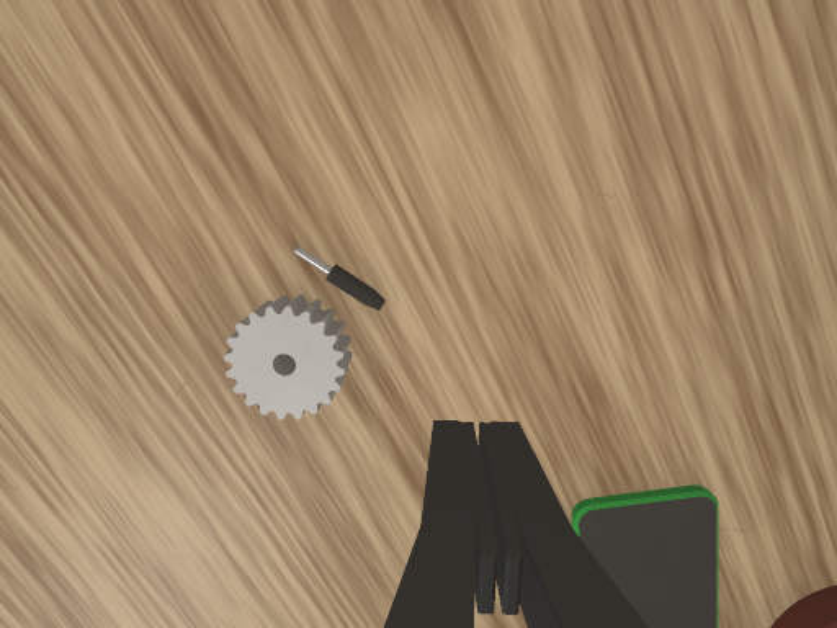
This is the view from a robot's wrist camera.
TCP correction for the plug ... 5 cm left, then 1 cm up.
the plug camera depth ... 21 cm.
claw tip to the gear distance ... 12 cm.
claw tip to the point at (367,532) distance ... 19 cm.
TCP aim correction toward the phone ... 11 cm right, then 13 cm down.
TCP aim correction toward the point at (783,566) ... 18 cm right, then 15 cm down.
